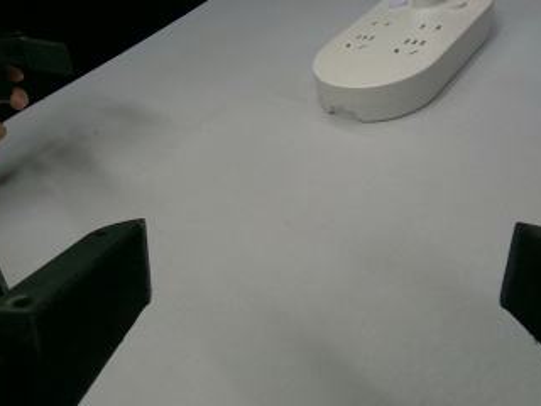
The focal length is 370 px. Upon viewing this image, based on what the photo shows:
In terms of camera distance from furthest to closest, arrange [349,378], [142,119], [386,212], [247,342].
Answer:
[142,119], [386,212], [247,342], [349,378]

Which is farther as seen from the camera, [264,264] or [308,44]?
[308,44]

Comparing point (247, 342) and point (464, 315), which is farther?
point (247, 342)

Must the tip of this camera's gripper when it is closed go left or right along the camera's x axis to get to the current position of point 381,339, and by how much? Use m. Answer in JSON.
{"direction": "right", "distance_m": 0.036}

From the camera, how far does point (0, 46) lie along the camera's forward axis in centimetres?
30.4

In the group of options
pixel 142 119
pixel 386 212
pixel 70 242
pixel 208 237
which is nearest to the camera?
pixel 386 212

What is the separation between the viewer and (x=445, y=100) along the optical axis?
258 mm

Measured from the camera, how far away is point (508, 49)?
27.6cm

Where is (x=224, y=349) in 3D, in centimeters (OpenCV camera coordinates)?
(-2.3, 7.2, 18.2)

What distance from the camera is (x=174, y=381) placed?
0.588 ft

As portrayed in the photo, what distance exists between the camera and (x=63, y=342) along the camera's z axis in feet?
0.205

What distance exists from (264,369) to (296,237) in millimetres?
75

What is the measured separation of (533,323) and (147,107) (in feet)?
1.305

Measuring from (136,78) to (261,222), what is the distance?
1.094 feet

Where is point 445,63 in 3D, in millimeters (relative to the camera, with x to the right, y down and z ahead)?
(123, -98, 252)

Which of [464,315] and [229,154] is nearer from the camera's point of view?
[464,315]

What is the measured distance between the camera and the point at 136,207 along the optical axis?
28.5cm

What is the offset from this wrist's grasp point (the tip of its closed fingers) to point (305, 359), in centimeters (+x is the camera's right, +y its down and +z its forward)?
(0.2, 6.5, 5.4)

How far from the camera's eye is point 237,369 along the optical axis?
0.568 ft

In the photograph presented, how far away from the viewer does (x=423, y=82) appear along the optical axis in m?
0.245

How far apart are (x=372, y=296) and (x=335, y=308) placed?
19 millimetres

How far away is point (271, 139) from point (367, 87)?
8.3cm

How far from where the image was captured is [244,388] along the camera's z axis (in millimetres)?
167

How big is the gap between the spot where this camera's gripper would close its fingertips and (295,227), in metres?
0.110

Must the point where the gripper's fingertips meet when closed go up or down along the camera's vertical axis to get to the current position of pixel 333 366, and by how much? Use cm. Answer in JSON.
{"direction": "down", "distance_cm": 6.5}

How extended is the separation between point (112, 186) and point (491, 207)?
28.0 cm

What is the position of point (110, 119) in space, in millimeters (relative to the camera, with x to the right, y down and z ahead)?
(-175, -92, 410)
